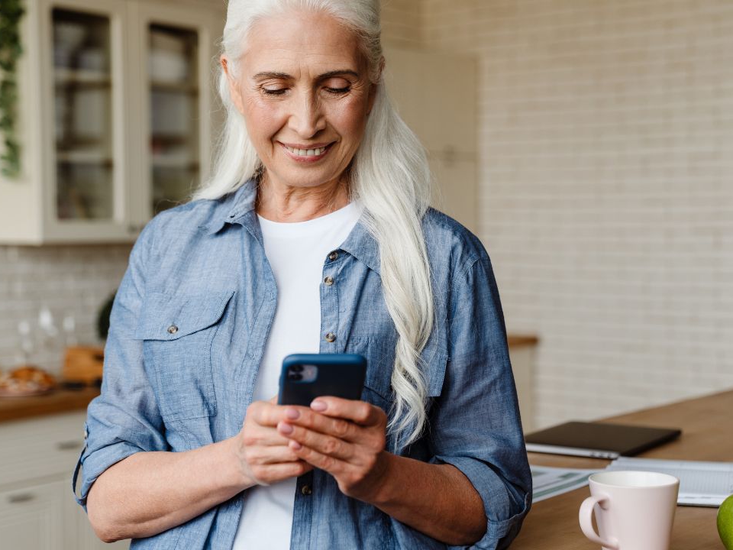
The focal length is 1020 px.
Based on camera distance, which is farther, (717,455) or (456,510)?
(717,455)

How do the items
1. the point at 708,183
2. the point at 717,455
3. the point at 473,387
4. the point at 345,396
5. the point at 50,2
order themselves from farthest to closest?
the point at 708,183 → the point at 50,2 → the point at 717,455 → the point at 473,387 → the point at 345,396

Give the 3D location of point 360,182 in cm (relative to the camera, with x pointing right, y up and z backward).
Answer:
(-1, 14, -154)

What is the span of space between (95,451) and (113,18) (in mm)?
2782

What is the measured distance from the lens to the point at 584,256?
4.98 m

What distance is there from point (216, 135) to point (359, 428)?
10.7ft

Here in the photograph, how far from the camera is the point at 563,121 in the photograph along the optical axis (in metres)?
5.04

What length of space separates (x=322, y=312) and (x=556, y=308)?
378 cm

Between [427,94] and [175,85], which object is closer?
[175,85]

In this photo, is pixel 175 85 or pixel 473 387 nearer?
pixel 473 387

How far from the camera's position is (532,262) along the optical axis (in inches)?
204

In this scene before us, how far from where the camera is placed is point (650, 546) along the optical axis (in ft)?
4.40

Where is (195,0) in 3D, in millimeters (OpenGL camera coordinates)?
(-763, 1223, -4553)

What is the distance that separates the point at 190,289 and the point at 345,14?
0.46 meters

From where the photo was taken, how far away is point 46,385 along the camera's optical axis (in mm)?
3607

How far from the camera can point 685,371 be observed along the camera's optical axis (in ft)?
15.3

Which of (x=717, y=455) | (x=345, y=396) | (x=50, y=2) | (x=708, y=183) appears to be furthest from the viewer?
(x=708, y=183)

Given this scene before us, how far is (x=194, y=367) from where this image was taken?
1.46 metres

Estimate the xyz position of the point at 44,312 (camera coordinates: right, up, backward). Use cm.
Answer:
(-129, -15, -411)

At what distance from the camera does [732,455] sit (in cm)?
213

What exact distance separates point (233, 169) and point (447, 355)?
486 millimetres

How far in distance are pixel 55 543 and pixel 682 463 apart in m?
2.37

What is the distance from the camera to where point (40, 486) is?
3499 mm
